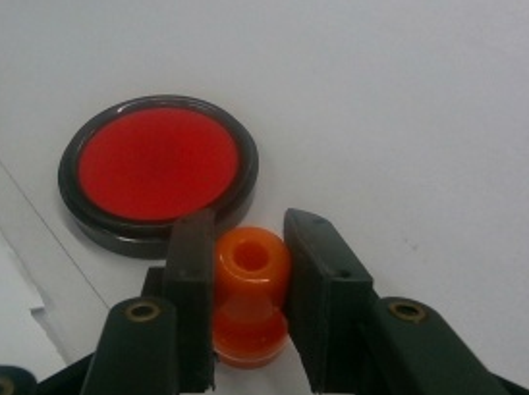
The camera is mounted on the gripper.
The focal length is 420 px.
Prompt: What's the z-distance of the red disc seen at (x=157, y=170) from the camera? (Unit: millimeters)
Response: 144

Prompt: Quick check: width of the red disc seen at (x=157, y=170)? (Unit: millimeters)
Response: 55

